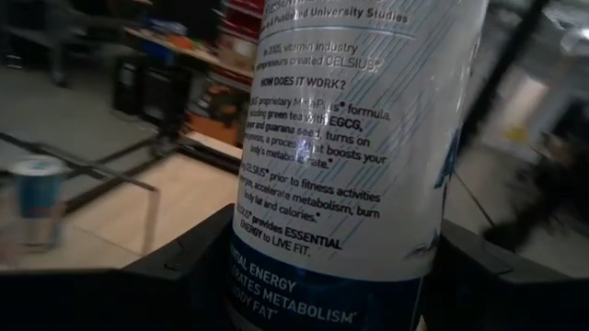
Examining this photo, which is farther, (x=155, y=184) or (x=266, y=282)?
(x=155, y=184)

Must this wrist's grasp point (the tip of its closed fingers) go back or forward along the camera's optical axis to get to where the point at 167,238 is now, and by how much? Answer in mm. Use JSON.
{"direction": "forward", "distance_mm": 488}

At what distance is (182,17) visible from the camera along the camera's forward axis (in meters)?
3.55

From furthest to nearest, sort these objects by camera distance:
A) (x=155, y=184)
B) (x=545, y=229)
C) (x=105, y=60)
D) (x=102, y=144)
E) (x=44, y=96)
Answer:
(x=105, y=60), (x=545, y=229), (x=44, y=96), (x=102, y=144), (x=155, y=184)

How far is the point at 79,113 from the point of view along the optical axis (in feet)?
8.81

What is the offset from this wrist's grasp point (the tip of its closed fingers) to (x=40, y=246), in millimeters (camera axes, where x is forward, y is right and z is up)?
(315, -380, -95)

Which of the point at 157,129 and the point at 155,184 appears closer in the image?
the point at 155,184

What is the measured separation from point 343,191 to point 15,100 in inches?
136.86

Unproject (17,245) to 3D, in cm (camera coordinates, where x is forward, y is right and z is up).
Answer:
(40.1, -38.1, -10.5)

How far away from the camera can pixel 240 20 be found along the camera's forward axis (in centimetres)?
331.5

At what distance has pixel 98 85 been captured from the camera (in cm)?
339.6

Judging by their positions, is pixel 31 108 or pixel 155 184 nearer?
pixel 155 184

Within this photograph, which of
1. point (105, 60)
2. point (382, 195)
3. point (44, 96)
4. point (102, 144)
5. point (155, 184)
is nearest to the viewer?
point (382, 195)

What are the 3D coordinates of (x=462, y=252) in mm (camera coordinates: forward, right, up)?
(70, 39, -20)

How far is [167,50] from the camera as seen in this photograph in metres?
3.15

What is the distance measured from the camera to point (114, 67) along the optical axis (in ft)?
9.45

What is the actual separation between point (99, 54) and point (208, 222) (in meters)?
4.26

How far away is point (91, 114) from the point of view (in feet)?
9.01

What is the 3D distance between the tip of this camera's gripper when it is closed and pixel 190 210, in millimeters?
650

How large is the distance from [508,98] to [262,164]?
4954 mm

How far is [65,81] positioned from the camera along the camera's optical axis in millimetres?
3113

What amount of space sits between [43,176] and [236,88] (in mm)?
2736

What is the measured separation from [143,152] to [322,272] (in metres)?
2.74

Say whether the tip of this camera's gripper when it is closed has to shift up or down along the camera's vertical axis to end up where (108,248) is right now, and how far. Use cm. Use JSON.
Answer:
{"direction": "down", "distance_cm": 11.1}

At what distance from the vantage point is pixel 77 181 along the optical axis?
0.64 meters

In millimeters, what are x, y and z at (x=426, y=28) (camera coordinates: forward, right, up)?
(63, 28, 30)

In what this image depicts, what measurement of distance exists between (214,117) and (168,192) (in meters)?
2.10
